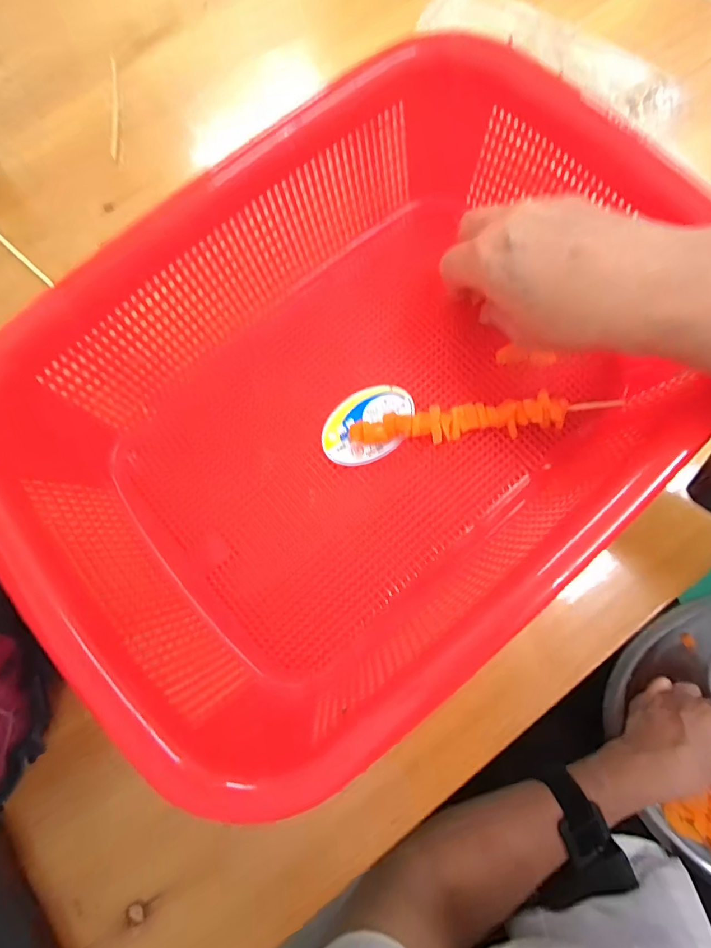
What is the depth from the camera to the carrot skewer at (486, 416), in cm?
24.8
